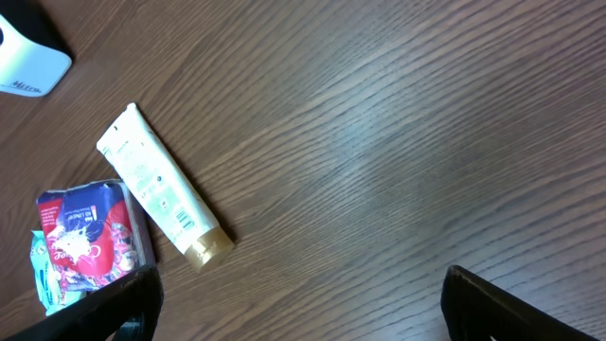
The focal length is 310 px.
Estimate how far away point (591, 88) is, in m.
0.231
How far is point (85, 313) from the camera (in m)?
0.064
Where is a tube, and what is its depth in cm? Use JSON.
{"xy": [129, 145], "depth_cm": 35.9}
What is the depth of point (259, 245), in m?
0.342
